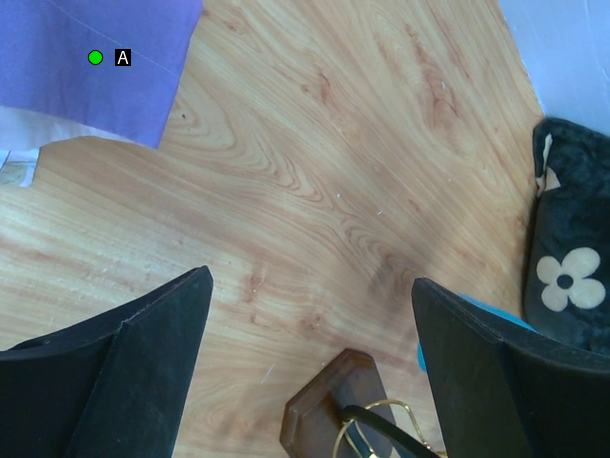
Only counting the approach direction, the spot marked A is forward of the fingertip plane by 11 cm.
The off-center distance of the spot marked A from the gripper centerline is 11 cm to the left.
